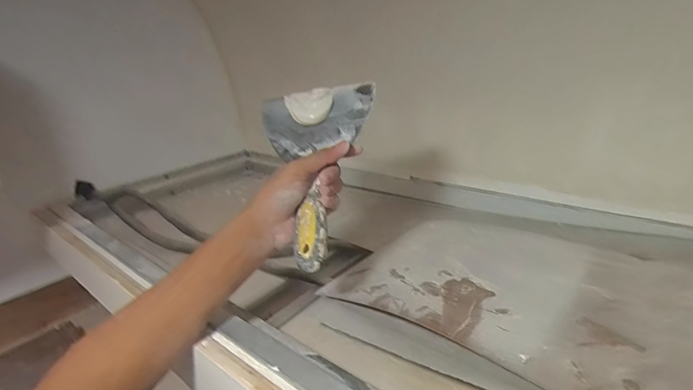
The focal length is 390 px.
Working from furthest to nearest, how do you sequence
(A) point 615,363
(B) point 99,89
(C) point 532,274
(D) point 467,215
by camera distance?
(D) point 467,215
(C) point 532,274
(B) point 99,89
(A) point 615,363

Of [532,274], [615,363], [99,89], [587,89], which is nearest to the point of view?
[615,363]

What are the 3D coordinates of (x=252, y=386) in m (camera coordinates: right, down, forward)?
(-0.080, 0.164, 0.330)

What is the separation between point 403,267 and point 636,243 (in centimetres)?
33.0

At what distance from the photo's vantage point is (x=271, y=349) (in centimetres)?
36.9

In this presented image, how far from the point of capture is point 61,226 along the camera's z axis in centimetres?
58.1

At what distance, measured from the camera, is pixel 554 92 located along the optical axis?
0.57 m

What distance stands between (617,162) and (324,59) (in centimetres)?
82.5

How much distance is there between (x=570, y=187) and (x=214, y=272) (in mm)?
533

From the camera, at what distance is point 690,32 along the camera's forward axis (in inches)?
19.64

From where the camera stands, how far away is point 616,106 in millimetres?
542

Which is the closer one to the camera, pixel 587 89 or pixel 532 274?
pixel 532 274

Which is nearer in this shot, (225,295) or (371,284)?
(225,295)

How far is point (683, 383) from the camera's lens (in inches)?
12.19

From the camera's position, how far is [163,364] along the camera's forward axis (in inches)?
14.16

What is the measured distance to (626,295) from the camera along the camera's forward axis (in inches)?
16.28

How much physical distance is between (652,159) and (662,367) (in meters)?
0.33

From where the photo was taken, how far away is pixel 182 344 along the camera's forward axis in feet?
1.20

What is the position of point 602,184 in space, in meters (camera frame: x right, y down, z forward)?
(0.380, -0.016, 0.572)

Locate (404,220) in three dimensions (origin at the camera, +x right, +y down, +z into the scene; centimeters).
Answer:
(10.5, 4.5, 69.2)

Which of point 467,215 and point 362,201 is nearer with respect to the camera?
point 467,215

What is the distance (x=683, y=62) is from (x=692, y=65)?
1.1 centimetres

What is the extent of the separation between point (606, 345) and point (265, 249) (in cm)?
33.4
